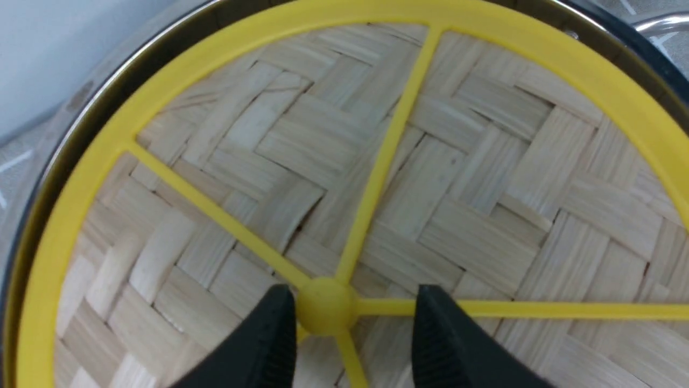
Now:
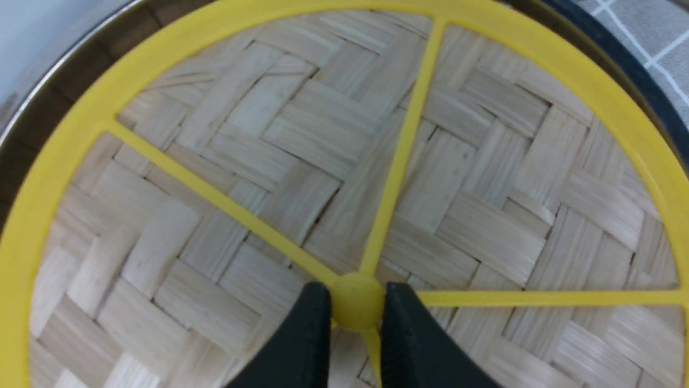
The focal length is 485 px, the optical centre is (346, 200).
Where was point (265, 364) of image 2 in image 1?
on the gripper
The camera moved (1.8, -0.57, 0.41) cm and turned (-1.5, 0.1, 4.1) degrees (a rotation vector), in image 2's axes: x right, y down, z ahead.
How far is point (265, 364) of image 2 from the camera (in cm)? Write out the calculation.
In image 1: it moves with the camera, so can't triangulate
Depth: about 8.0 cm
